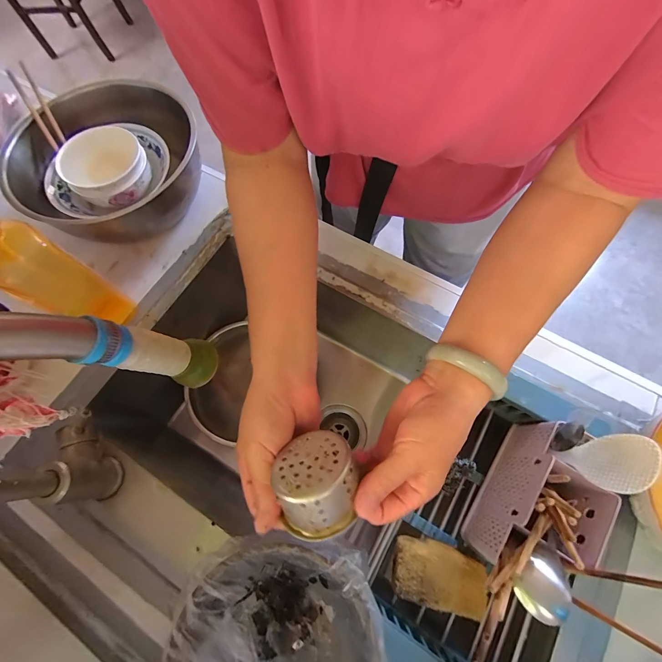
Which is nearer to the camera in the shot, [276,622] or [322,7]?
[322,7]

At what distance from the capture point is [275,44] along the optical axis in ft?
0.70

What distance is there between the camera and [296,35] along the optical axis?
0.21 metres

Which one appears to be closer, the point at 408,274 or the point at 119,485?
the point at 119,485

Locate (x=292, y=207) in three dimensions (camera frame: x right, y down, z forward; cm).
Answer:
(-3.9, -12.4, 32.3)

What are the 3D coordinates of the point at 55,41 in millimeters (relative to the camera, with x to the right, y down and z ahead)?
(-1334, -1400, 1551)

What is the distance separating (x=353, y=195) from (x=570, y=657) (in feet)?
1.92

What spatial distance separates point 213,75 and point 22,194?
43.6 centimetres

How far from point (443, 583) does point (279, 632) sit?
0.648 ft

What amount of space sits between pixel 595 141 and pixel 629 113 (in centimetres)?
3.0

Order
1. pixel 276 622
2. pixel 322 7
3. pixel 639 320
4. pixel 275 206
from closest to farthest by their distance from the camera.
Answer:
pixel 322 7 → pixel 275 206 → pixel 276 622 → pixel 639 320

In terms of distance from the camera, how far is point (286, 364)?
0.28m

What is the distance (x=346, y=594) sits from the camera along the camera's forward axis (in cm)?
31.7

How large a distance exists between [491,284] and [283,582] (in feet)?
1.27

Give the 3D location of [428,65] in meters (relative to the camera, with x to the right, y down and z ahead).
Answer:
(0.064, -0.173, 0.209)

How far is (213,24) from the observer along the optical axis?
0.679 feet

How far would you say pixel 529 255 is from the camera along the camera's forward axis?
277 millimetres

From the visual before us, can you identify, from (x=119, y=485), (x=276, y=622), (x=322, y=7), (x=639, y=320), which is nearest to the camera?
(x=322, y=7)

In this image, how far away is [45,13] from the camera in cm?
149.9

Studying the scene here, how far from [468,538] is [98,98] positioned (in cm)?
86.1

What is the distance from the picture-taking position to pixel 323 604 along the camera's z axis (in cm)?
34.7

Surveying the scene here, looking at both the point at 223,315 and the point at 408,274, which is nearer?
the point at 408,274

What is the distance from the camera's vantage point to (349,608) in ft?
1.06
